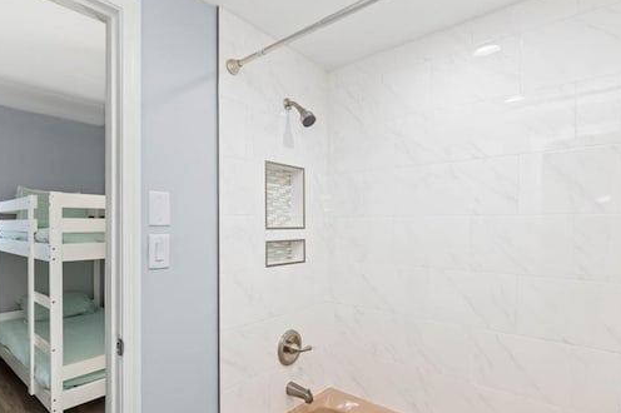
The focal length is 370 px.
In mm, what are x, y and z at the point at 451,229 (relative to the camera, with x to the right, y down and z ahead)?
(613, 105, 1669)

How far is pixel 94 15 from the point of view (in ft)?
3.84

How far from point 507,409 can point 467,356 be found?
0.23m

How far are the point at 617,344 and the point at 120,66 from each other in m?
1.90

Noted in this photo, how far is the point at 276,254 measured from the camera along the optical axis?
6.01 ft

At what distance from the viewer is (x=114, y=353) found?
115 centimetres

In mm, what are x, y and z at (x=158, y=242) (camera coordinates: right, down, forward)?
(-533, 125, 1240)

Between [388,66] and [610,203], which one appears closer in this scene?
[610,203]

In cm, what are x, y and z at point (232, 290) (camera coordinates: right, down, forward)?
(-33, 36, 152)

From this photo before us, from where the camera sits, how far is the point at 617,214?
4.37 ft

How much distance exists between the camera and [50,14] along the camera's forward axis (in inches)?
71.6

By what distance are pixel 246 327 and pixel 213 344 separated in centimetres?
18

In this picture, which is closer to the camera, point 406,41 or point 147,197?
point 147,197

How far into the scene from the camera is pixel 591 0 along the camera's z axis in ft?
4.63

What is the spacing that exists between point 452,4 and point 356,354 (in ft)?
5.49

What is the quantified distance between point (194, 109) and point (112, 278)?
69 cm

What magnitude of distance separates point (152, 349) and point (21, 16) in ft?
6.01

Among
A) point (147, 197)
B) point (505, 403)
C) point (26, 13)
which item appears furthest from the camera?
point (26, 13)

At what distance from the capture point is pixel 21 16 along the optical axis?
1.81m

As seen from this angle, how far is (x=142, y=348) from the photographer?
119 cm

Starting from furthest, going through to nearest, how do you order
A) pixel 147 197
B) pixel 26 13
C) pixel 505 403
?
pixel 26 13 > pixel 505 403 > pixel 147 197

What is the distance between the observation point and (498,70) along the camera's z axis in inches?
62.6
